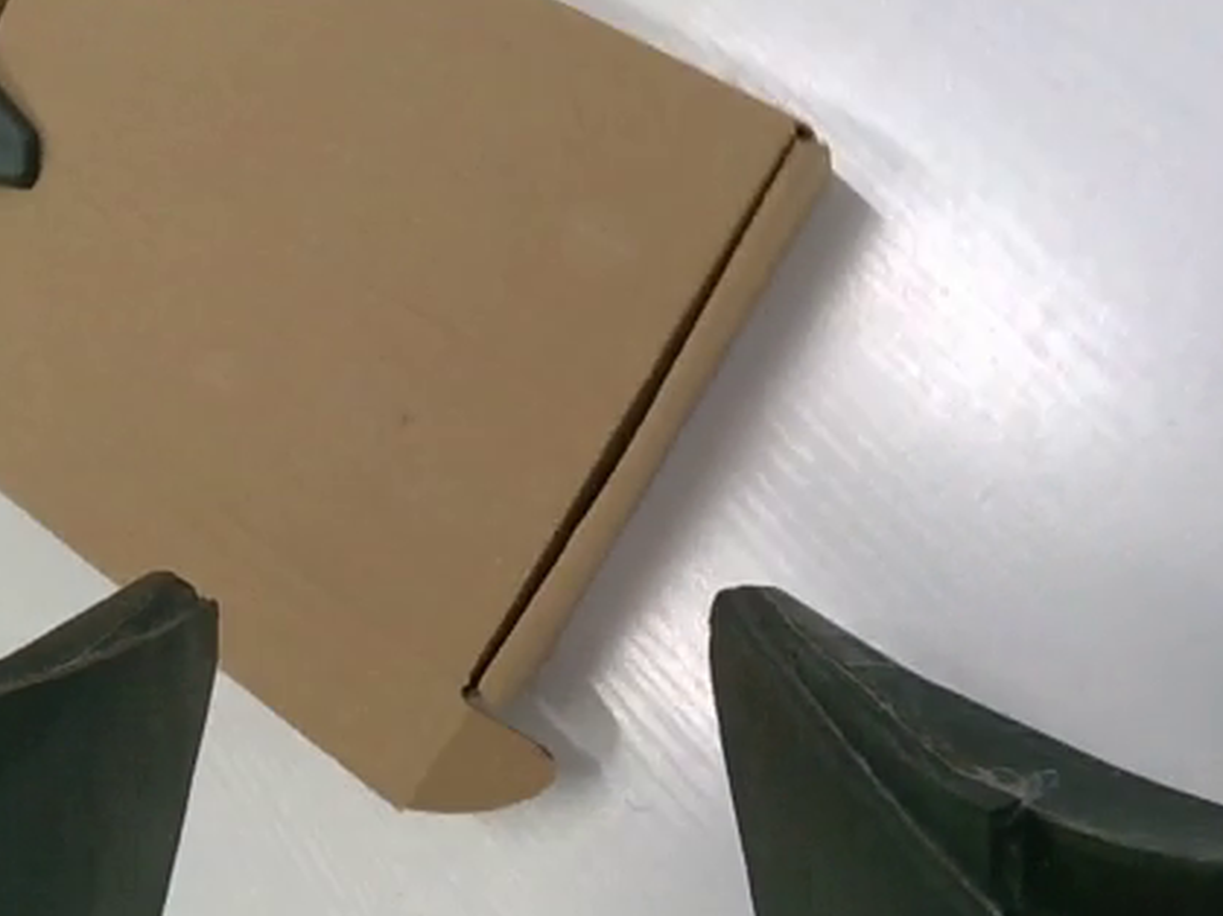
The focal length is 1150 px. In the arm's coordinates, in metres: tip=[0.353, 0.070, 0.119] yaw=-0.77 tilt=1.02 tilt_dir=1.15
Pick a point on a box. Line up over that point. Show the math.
Box: pixel (325, 299)
Spot straight below the gripper: (722, 577)
Error right in the picture: about -0.078 m
Error up in the picture: about 0.060 m
Picture right, in the arm's axes = (cos(yaw), sin(yaw)) = (cos(-0.77), sin(-0.77)) = (0.718, -0.696)
Picture up, in the arm's axes = (-sin(yaw), cos(yaw)) = (0.696, 0.718)
Move = error right * picture right + error up * picture up = -0.078 * (0.718, -0.696) + 0.060 * (0.696, 0.718) = (-0.014, 0.097) m
Target = tip + move = (0.353, 0.070) + (-0.014, 0.097) = (0.339, 0.167) m
Length of the move = sqrt((-0.014)^2 + 0.097^2) = 0.098 m
Lined up to begin with (within 0.02 m)? 0.098 >= 0.02, so no
